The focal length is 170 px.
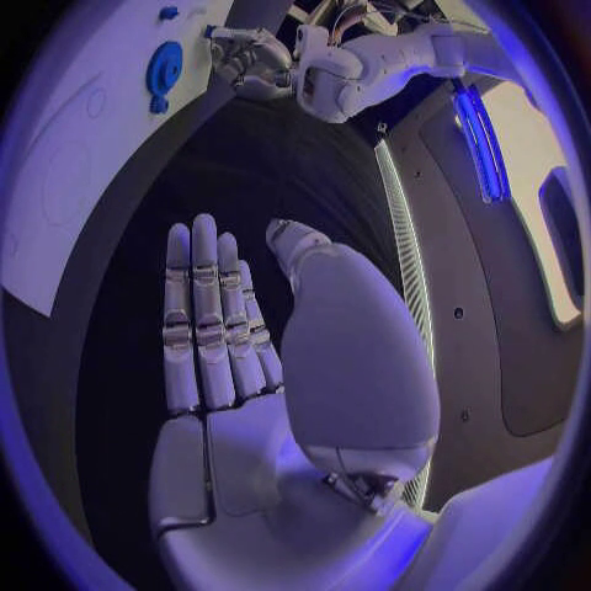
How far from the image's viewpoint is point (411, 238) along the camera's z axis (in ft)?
4.026

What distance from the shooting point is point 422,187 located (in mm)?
1224

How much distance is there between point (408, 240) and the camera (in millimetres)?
1219

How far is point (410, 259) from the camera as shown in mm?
1152

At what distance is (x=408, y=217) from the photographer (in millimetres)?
1323

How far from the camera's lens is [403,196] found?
4.720 feet
